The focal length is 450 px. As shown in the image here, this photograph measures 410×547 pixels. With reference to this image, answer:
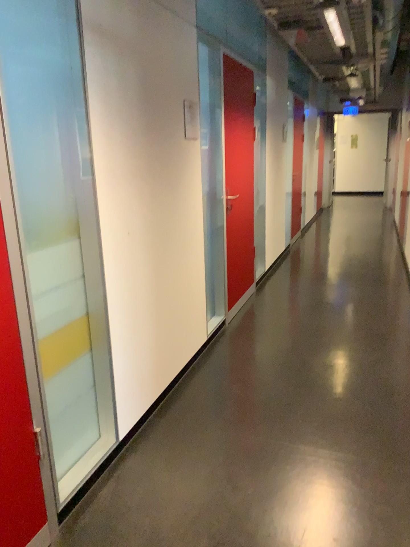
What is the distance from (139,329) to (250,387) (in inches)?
36.6

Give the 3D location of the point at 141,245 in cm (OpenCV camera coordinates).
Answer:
(-31, -11, 226)

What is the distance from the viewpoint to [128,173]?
82.5 inches

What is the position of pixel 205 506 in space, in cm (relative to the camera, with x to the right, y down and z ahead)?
(0, 99, 189)

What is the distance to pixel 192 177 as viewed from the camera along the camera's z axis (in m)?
2.96

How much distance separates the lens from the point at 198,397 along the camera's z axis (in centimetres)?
275

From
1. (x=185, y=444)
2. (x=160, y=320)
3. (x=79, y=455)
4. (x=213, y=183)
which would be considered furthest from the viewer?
(x=213, y=183)

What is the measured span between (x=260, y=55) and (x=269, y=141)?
0.83 meters

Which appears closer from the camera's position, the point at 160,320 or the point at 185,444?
the point at 185,444

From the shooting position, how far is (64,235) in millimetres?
1887

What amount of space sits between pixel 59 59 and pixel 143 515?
1.84 meters

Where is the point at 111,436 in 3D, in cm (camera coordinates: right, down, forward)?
(-44, 80, 216)

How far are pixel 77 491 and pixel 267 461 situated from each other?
865 millimetres

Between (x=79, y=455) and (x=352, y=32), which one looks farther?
(x=352, y=32)

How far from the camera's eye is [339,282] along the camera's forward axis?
16.3 ft

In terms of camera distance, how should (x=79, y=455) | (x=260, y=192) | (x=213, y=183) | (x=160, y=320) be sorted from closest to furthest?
(x=79, y=455)
(x=160, y=320)
(x=213, y=183)
(x=260, y=192)

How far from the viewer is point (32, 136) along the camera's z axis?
166cm

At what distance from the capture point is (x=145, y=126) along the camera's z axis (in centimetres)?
224

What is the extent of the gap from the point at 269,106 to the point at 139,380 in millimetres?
3357

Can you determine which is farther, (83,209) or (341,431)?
(341,431)

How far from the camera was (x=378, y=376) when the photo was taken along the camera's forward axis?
114 inches

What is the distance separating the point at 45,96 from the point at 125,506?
170 cm

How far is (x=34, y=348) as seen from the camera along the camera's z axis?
5.19 ft
